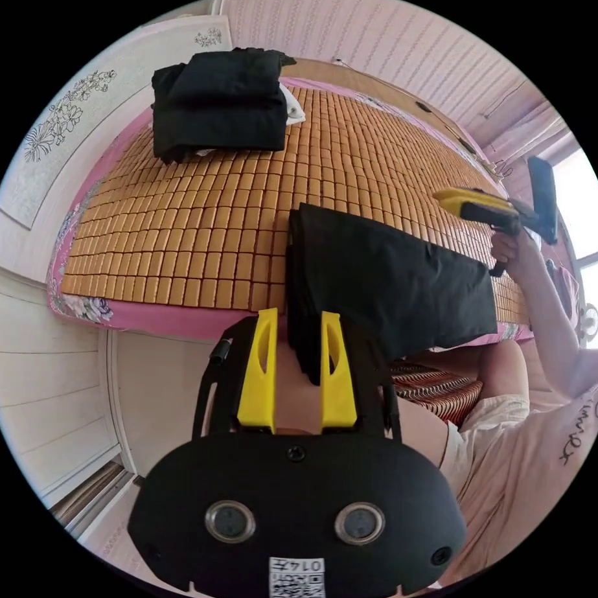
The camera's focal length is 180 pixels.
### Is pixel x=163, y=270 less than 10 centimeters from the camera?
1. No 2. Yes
1. No

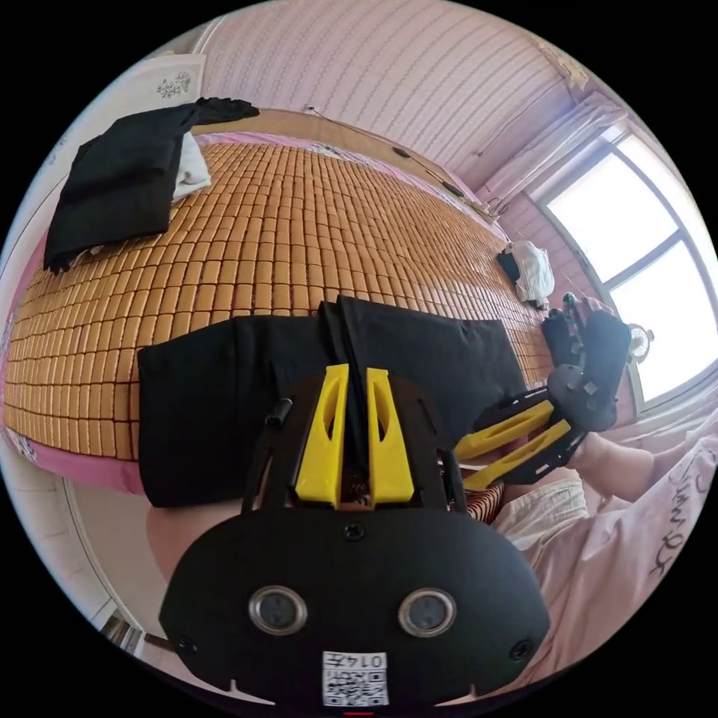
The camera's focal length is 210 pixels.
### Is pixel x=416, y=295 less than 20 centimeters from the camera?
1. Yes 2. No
2. No

